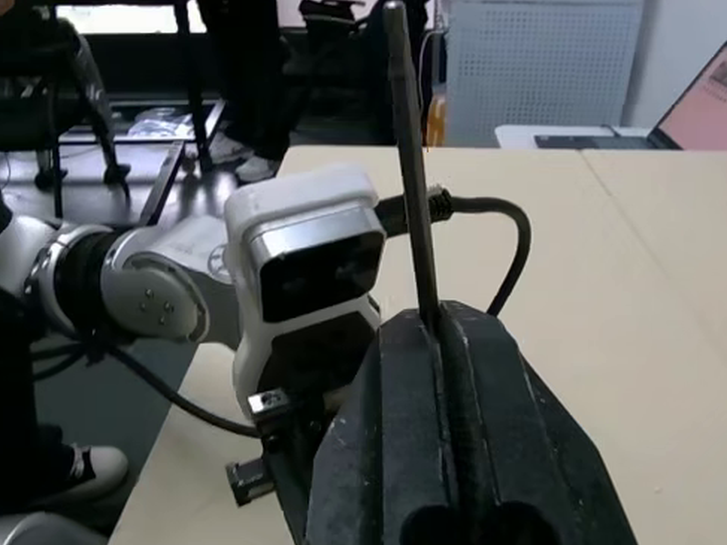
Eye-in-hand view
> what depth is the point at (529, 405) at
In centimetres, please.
6.8
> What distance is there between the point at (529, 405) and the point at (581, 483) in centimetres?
1.0
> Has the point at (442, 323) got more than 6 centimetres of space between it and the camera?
Yes.
